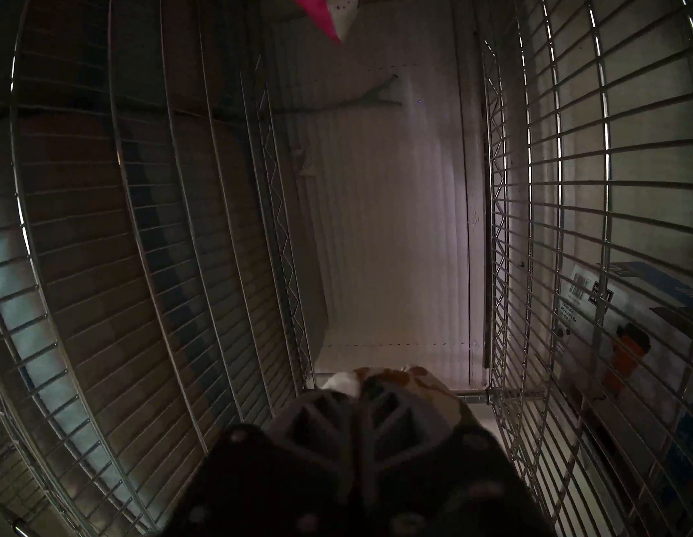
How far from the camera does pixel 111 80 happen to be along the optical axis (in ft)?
0.77

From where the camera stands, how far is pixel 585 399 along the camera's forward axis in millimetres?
234

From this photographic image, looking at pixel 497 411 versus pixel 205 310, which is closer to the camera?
pixel 205 310

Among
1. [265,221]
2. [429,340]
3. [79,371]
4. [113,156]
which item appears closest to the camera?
[79,371]

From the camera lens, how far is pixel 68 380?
0.19 meters

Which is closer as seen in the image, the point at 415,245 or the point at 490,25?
the point at 490,25

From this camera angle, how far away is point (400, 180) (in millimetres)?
640

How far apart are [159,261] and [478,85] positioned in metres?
0.61

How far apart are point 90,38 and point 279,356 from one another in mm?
468

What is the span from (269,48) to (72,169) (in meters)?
0.50

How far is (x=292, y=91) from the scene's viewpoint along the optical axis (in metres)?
0.61

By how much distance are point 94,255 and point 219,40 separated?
13.70 inches

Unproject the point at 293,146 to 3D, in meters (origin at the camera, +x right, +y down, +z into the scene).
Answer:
(-0.107, -0.248, 0.645)

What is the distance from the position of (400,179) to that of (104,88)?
1.682ft

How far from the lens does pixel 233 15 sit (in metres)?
0.43

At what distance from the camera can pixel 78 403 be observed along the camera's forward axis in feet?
0.63

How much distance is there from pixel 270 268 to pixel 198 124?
23.2cm

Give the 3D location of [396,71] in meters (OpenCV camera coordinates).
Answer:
(0.093, -0.373, 0.581)

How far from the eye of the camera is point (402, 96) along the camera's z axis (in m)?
0.59

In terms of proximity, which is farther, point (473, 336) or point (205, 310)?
point (473, 336)

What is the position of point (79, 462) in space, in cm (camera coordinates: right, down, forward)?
(-19.1, 13.5, 18.2)

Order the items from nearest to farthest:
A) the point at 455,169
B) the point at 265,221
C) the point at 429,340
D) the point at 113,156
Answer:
the point at 113,156
the point at 265,221
the point at 455,169
the point at 429,340

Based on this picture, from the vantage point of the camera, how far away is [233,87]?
1.433 ft
